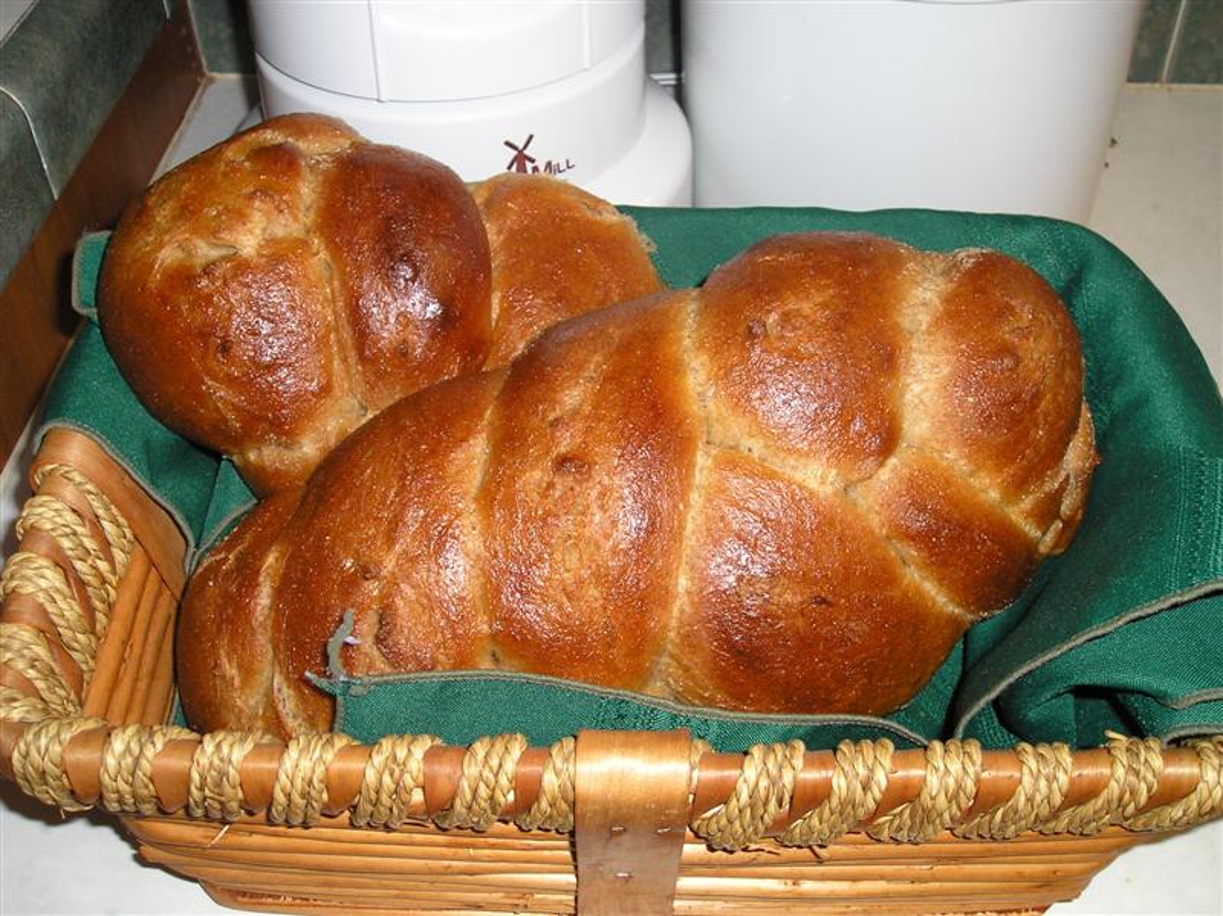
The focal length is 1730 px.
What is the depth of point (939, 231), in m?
0.645
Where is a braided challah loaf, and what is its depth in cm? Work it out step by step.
Location: (682, 494)
Endpoints: (185, 624), (1080, 395)
Span in the image = sqrt((1080 - 185)^2 + (624 - 395)^2) = 924 px
True span: about 27.0 cm
Distance from the camera = focal length * true span / span in the image = 1730 * 27.0 / 924 = 50.6 cm
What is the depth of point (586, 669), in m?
0.499
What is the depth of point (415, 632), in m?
0.500
